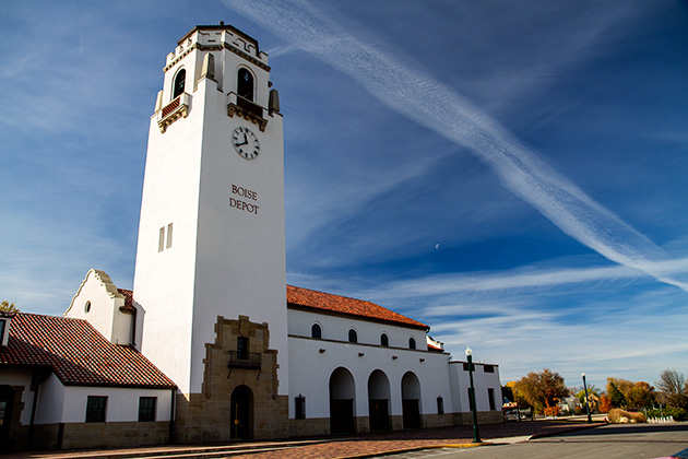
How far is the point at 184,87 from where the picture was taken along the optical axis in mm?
30500

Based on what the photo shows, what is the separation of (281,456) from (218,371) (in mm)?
8000

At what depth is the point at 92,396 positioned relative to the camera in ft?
67.7

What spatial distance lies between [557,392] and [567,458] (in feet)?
230

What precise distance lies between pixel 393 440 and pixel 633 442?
11.0 metres

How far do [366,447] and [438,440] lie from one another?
5250 millimetres

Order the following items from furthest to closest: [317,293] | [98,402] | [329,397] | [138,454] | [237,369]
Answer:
[317,293], [329,397], [237,369], [98,402], [138,454]

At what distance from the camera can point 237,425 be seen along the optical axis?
24781 millimetres

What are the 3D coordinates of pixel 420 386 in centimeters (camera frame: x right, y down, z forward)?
(652, 1327, 3891)

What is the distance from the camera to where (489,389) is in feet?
150

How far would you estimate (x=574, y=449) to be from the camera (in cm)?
1767

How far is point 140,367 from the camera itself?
2423cm

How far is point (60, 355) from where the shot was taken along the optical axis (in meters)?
22.1

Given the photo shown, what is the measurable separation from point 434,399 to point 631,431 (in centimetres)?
1593

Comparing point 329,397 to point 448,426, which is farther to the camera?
point 448,426

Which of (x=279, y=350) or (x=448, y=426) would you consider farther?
(x=448, y=426)

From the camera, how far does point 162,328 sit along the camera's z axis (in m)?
25.5

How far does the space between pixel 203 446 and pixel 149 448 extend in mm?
2313

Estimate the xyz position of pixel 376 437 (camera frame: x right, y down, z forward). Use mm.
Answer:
(1894, 12230, 27016)

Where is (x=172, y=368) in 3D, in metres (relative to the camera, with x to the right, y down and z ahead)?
(-9.05, 7.32, 24.17)

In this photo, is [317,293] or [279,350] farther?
[317,293]

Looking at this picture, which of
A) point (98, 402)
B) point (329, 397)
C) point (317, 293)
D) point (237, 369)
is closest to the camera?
point (98, 402)

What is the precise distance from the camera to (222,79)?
29.6 meters
